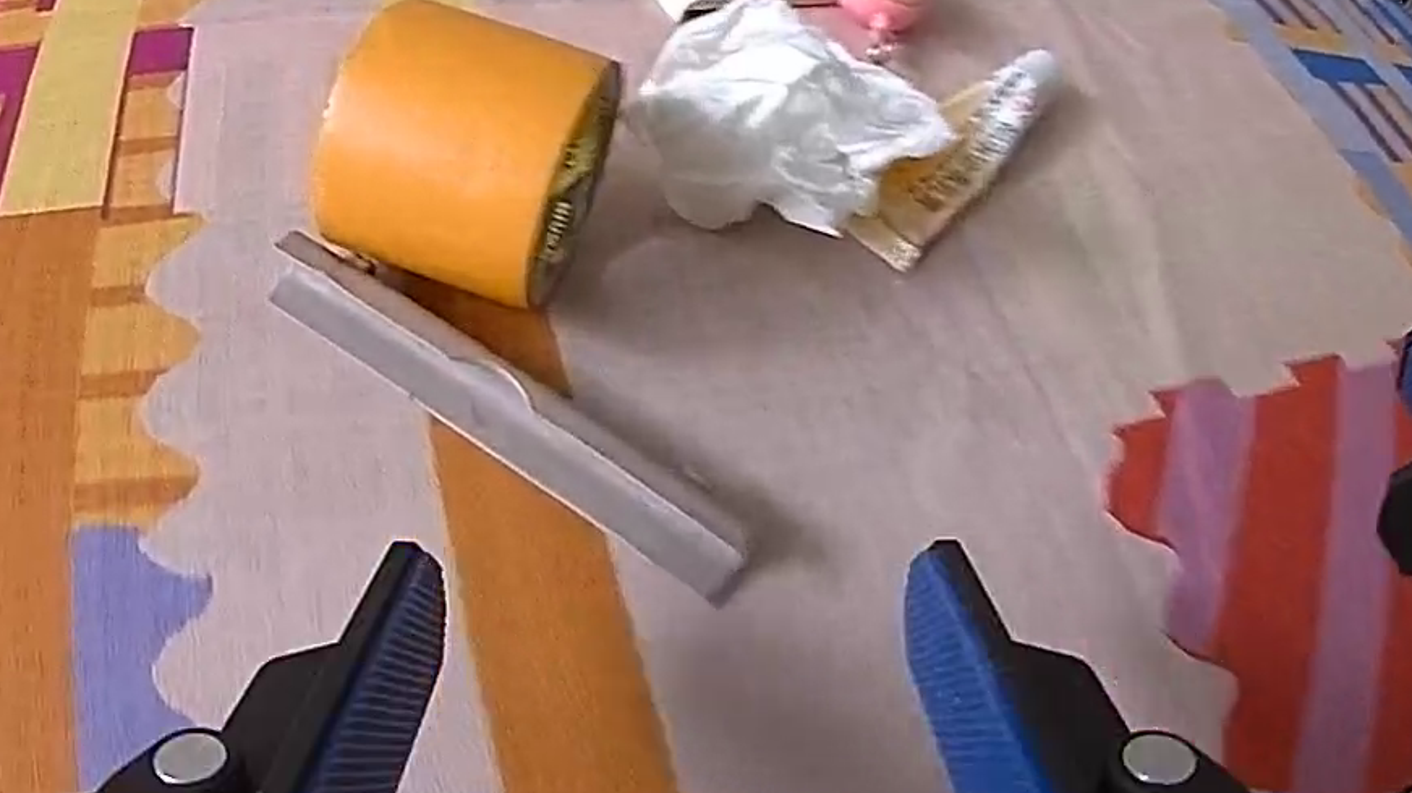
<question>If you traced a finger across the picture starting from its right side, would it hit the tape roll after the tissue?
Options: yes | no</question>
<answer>yes</answer>
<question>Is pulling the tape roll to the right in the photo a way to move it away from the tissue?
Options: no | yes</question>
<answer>no</answer>
